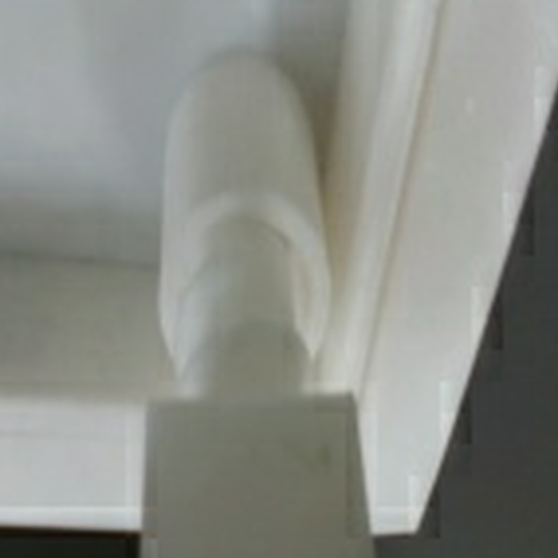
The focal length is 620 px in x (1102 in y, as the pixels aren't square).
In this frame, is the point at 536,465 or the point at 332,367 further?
the point at 536,465

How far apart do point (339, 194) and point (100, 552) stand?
11.8 centimetres

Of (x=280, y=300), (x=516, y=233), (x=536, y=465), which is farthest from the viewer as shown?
(x=536, y=465)

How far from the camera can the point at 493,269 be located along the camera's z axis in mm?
123

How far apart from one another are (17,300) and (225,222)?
0.209ft

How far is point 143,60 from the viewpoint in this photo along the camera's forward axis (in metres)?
0.128

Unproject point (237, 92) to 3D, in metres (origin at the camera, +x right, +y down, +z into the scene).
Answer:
(-0.008, -0.021, 0.123)

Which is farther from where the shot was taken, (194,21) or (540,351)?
(540,351)

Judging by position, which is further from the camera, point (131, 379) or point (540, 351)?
point (540, 351)

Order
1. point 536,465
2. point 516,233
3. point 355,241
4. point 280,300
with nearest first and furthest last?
point 280,300, point 355,241, point 516,233, point 536,465

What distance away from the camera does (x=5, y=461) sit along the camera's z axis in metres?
0.136

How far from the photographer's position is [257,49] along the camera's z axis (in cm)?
12.9

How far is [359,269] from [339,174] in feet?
0.047

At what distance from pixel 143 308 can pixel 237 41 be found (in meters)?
0.042

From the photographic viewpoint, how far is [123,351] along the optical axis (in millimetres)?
138

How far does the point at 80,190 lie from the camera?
0.140 m

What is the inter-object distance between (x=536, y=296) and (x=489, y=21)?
78 millimetres

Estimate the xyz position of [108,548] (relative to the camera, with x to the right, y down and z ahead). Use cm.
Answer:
(-5.7, 5.0, 20.1)

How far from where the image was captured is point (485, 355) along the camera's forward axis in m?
0.175

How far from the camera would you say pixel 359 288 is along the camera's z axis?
12.4 centimetres

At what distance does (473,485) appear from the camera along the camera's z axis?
0.198 meters

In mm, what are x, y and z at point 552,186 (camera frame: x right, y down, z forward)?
(64, -12, 153)
